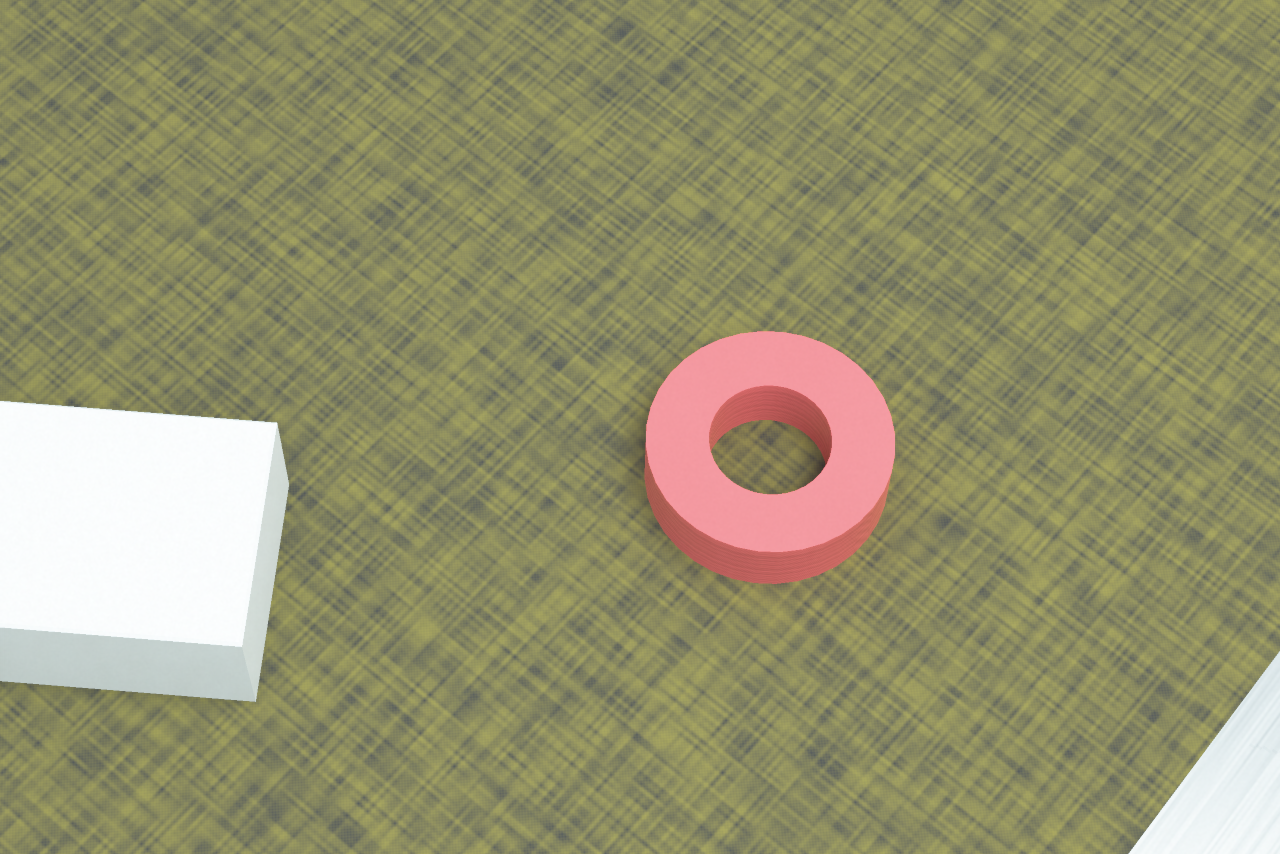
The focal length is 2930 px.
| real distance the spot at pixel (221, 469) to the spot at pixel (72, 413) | 0.042 meters. |
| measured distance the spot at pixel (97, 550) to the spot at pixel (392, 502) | 0.084 meters. |
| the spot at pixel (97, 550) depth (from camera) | 0.723 meters. |
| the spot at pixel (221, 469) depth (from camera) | 0.734 meters. |
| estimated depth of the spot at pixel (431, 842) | 0.727 meters. |
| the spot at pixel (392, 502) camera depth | 0.771 meters. |
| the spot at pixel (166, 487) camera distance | 0.731 meters. |
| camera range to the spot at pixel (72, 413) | 0.741 meters. |
